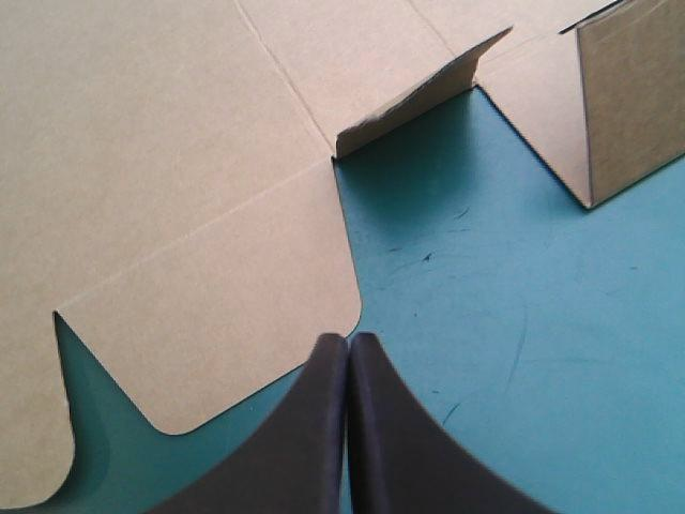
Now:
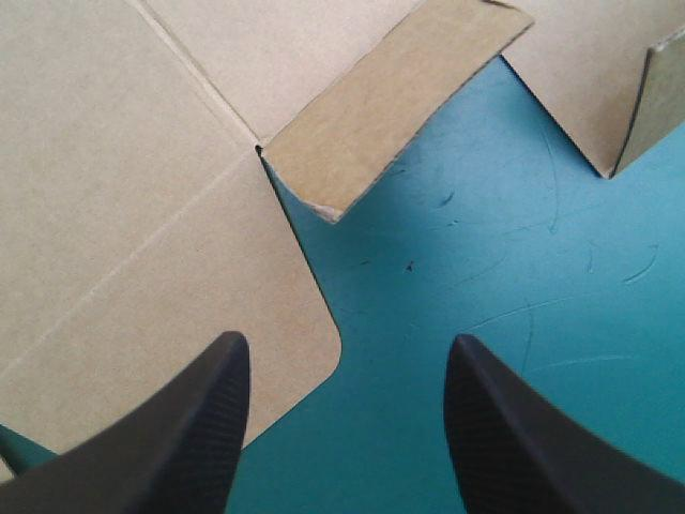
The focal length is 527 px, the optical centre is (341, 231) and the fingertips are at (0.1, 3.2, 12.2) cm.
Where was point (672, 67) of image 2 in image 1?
[601, 59]
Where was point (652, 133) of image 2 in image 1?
[611, 151]
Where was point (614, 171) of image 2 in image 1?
[593, 198]
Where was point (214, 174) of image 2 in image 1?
[295, 168]
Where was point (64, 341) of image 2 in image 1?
[151, 269]
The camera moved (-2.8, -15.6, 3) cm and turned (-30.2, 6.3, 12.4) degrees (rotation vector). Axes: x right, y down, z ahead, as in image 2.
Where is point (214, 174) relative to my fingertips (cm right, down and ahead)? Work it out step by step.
Match in image 1: (295, 168)
Lens distortion: small
With the camera's turn undone = (295, 168) rotated by (30.2, -6.3, -12.4) degrees = (165, -145)
Parallax in y = -145 - 174 = -319 px
Pixels from centre = -145 - 231 = -376 px
Depth = (focal length * move down - pixels from centre * move ahead) / parallax = (527 * (-15.6) - (-376) * 3) / (-319) = (-8221.2 - (-1128)) / (-319) = -7093.2 / (-319) = 22.2 cm
Right of the camera = (x - centre x) * depth / focal length = (214 - 341) * 22.2 / 527 = -5.3 cm
Down from the camera = (y - centre y) * depth / focal length = (174 - 231) * 22.2 / 527 = -2.4 cm
Offset = (right, down, depth) - fingertips = (-5.3, -2.4, 22.2) - (0.1, 3.2, 12.2) = (-5.4, -5.6, 10.0) cm
Would closing now pinch that exact spot? no
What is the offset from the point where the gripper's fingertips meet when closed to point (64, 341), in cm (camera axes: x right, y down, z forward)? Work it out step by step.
Match in image 1: (151, 269)
Lens distortion: small
With the camera's turn undone = (151, 269) rotated by (30.2, -6.3, -12.4) degrees = (43, 26)
Parallax in y = 26 - 341 = -315 px
Pixels from centre = 26 - 231 = -205 px
Depth = (focal length * move down - pixels from centre * move ahead) / parallax = (527 * (-15.6) - (-205) * 3) / (-315) = (-8221.2 - (-615)) / (-315) = -7606.2 / (-315) = 24.1 cm
Right of the camera ~ -12.5 cm
Down from the camera ~ 4.9 cm
Offset = (right, down, depth) - fingertips = (-12.5, 4.9, 24.1) - (0.1, 3.2, 12.2) = (-12.6, 1.7, 11.9) cm
Would closing now pinch that exact spot? no
